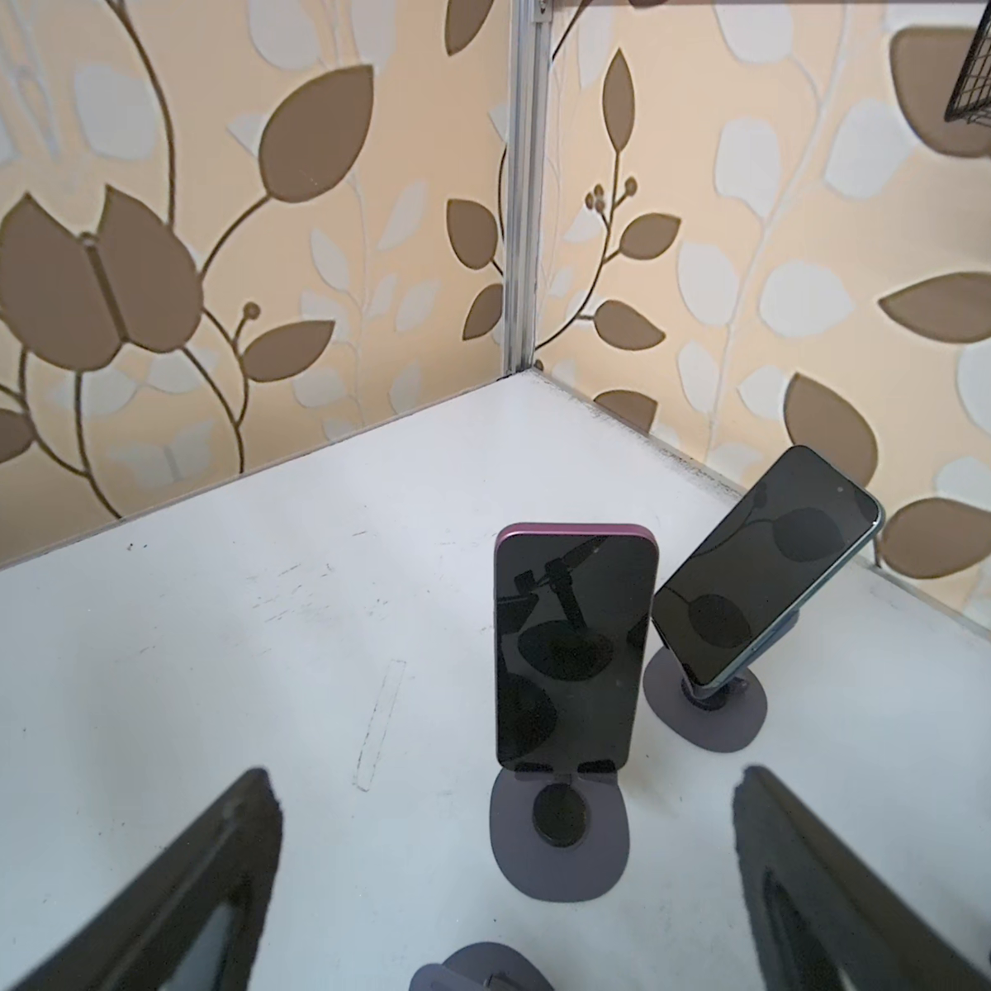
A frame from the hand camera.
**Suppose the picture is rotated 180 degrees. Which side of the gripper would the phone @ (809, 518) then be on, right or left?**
Left

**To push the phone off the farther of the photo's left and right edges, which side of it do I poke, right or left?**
Right

